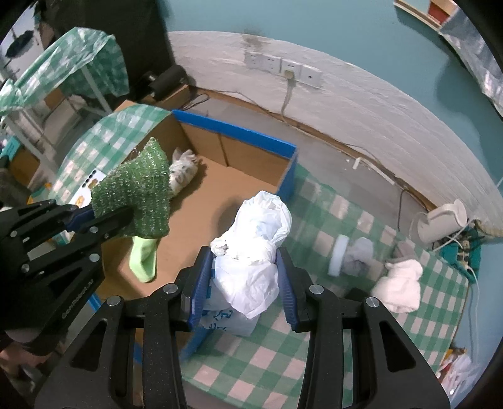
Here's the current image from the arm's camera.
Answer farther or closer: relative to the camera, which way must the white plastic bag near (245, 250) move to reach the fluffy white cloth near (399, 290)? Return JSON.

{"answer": "farther"}

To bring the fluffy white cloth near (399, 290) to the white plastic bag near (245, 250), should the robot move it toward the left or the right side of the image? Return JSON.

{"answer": "left"}

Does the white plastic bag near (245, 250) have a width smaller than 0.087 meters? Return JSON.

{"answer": true}

